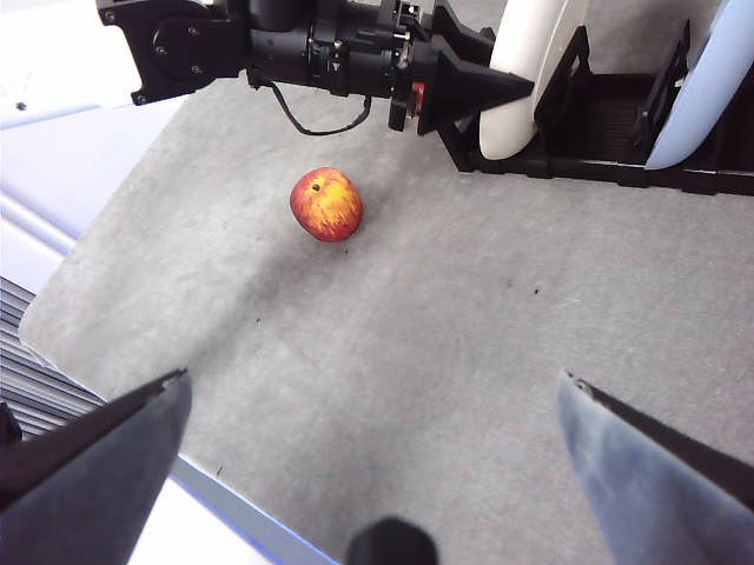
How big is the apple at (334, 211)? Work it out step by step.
True size: about 7.8 cm
Endpoints: (301, 178), (354, 231)
Apparent size = sqrt((354 - 301)^2 + (231 - 178)^2) = 75 px
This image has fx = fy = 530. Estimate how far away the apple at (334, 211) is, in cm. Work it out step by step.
Distance from the camera = focal length * true size / apparent size = 530 * 7.8 / 75 = 55.1 cm
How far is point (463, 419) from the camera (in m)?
0.41
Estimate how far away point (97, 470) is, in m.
0.09
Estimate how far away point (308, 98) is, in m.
0.76
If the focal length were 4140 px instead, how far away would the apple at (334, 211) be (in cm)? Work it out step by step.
Distance from the camera = focal length * true size / apparent size = 4140 * 7.8 / 75 = 430.6 cm
